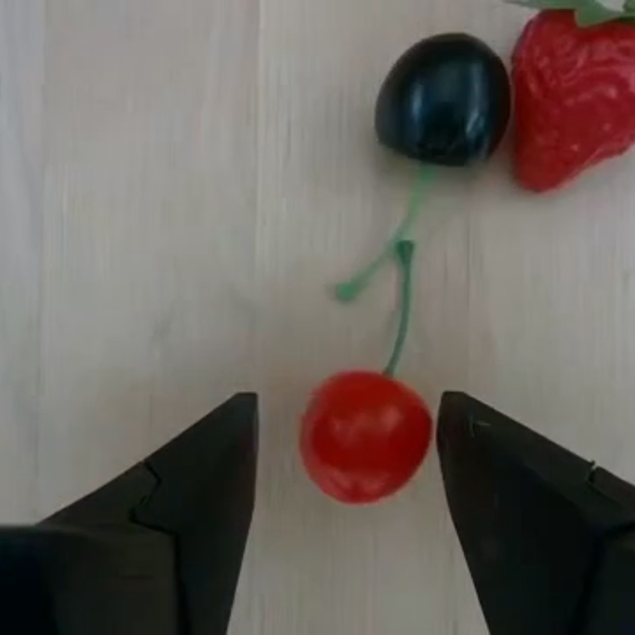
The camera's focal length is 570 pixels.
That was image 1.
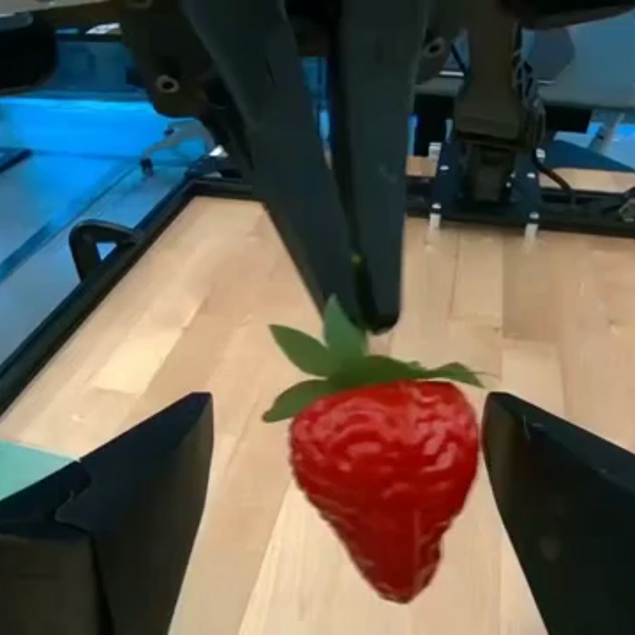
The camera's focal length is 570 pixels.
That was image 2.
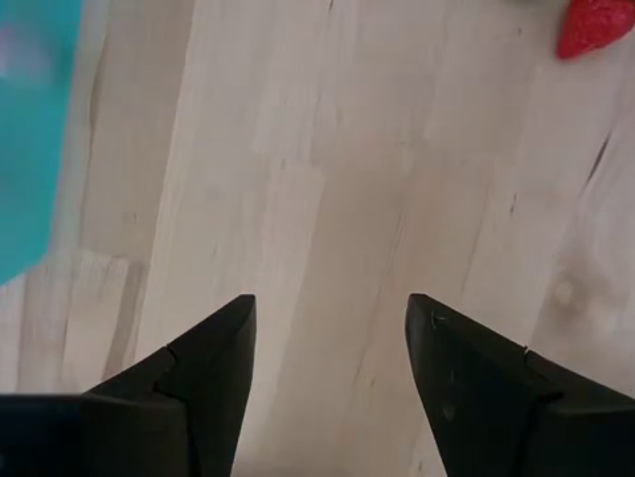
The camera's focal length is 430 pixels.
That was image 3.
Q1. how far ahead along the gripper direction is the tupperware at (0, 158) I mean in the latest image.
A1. 11.1 cm

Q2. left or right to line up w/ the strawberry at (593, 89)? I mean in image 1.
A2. Right

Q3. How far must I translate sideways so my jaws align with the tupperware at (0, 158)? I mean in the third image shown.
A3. Left: 15.4 cm

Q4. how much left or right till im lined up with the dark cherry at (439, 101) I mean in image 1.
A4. Right: 1.6 cm

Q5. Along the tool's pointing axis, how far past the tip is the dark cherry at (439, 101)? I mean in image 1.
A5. 1.9 cm

